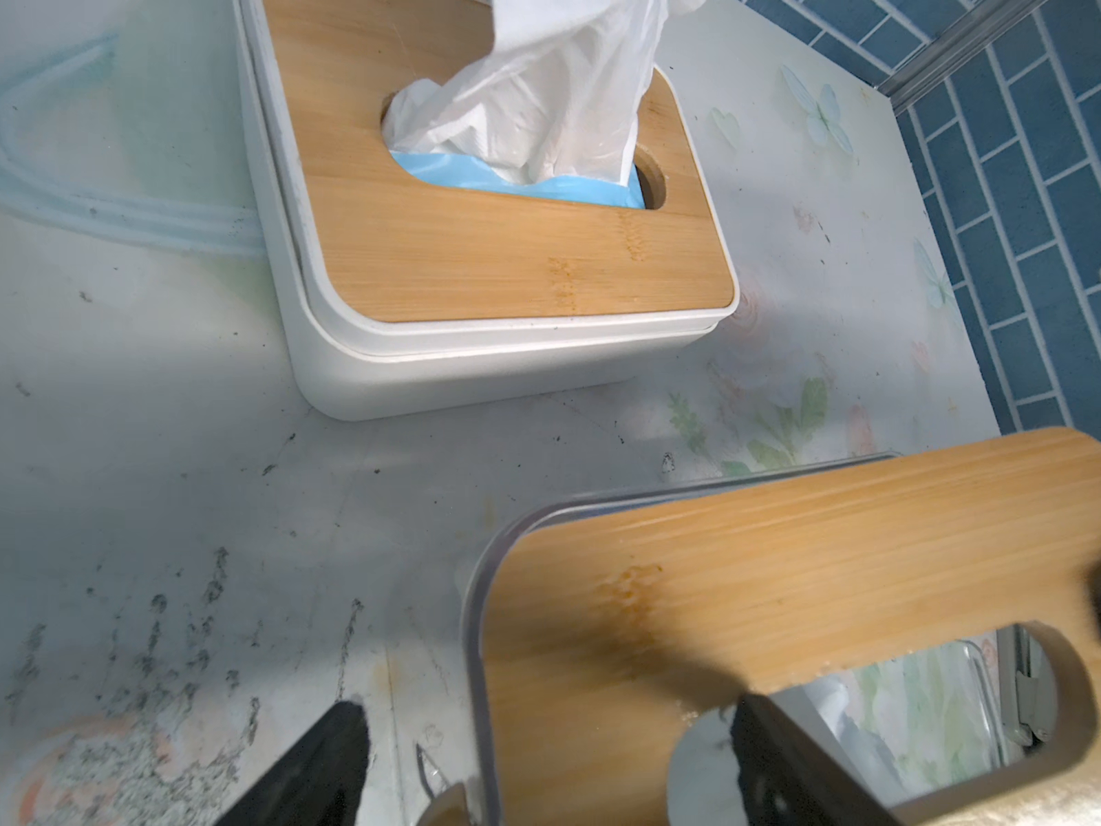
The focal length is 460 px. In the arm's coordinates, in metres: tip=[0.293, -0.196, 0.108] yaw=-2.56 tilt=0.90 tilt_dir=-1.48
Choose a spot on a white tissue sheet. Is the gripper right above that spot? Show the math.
White tissue sheet: at (535, 110)
Spot straight below the gripper: (420, 654)
Offset right in the image ≈ -0.006 m, after correcting for the viewing angle (in raw pixels, the point is right of the landing spot)
Offset up in the image ≈ 0.143 m
Image right, in the arm's axes = (cos(yaw), sin(yaw)) = (cos(-2.56), sin(-2.56)) = (-0.836, -0.549)
Image up, in the arm's axes = (-sin(yaw), cos(yaw)) = (0.549, -0.836)
Move = offset right · image right + offset up · image up = -0.006 · (-0.836, -0.549) + 0.143 · (0.549, -0.836) = (0.084, -0.116) m
New position = tip + move = (0.293, -0.196) + (0.084, -0.116) = (0.377, -0.312) m
Distance to move = √(0.084² + (-0.116)²) = 0.143 m
Lined up (within 0.02 m)? 0.143 ≥ 0.02, so no
